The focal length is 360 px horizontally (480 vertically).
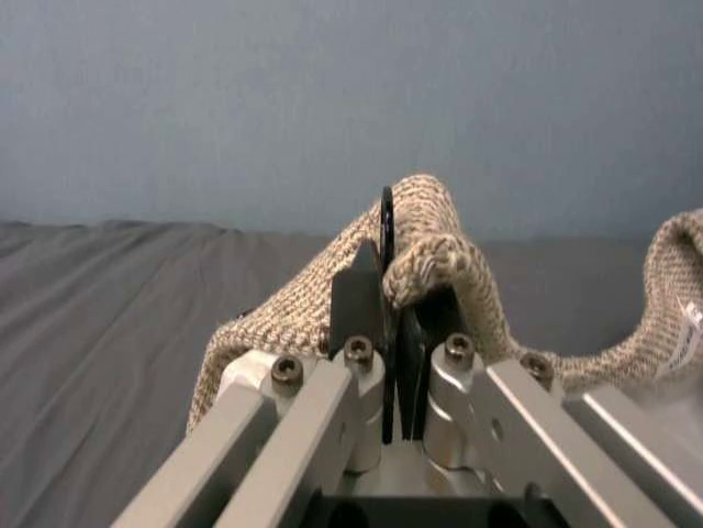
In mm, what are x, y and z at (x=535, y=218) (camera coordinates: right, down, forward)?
(278, -51, 527)

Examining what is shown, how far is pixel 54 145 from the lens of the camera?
601mm

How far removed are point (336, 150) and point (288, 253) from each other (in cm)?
13.6

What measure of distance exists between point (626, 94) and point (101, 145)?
30.56 inches

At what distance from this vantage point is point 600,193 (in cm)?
50.2

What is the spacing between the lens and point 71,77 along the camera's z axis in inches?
21.84

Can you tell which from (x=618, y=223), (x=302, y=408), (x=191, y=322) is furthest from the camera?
(x=618, y=223)

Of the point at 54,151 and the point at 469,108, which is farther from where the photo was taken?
the point at 54,151

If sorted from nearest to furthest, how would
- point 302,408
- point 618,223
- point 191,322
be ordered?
point 302,408
point 191,322
point 618,223

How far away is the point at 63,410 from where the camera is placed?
32.0cm

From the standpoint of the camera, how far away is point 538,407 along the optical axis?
68 millimetres

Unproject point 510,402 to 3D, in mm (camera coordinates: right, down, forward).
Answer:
(32, 20, 70)

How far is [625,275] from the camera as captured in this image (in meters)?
0.439

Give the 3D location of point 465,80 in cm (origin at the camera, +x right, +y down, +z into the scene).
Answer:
(15.7, -18.4, 47.7)

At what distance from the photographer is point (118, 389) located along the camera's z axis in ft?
1.095

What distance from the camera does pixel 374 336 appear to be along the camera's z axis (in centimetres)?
9.6

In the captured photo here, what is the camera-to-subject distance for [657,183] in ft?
1.597

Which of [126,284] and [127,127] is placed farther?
[127,127]

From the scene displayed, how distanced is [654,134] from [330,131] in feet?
1.422

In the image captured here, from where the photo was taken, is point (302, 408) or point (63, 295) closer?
point (302, 408)

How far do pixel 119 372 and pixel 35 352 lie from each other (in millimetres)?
103

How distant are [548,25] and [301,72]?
32.2cm

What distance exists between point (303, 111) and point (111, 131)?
12.71 inches
